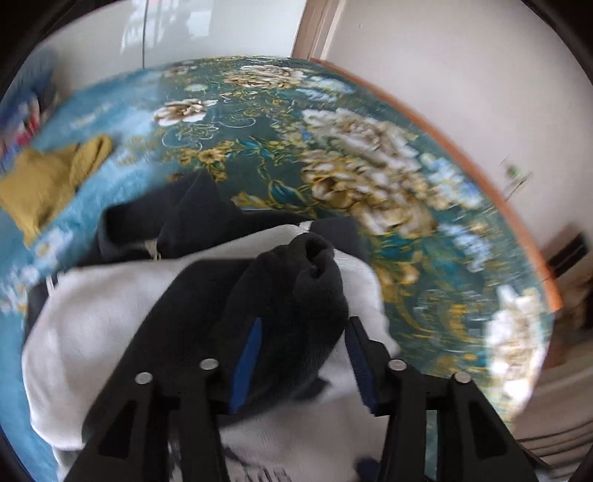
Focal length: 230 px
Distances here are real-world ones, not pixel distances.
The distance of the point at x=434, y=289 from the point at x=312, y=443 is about 9.0 inches.
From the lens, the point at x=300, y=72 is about 27.5 inches away.
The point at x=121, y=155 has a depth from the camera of 10.9 inches.
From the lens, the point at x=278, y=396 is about 5.0 inches away.
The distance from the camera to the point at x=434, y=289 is 10.0 inches.
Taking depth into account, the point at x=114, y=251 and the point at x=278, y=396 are 8.9 inches apart.
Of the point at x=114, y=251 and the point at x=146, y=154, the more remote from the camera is the point at x=146, y=154.
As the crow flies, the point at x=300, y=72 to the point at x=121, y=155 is 30.9 inches.
